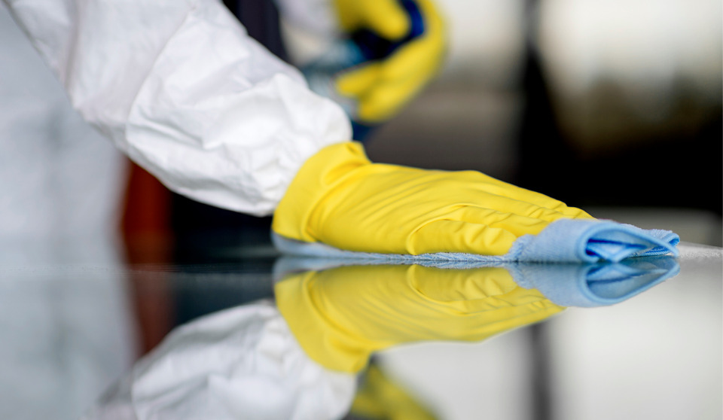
Question: How far does the camera sit from the yellow rubber glove at (407, 208)?
Answer: ~0.624 metres

Question: Let me know the depth of the blue cleaning cloth at (534, 246).
Answer: ~0.550 metres

